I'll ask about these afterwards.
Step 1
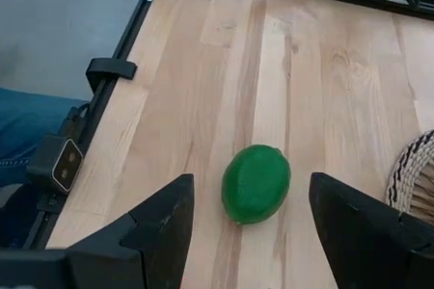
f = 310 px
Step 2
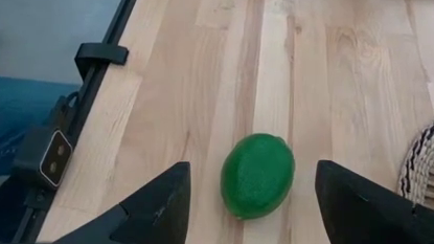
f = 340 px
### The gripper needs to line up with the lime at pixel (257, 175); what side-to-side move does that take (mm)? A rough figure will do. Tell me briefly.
Roughly 23 mm to the right.

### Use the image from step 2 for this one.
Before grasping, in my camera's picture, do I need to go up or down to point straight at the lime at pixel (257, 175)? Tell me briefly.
Down, as the camera sees it.

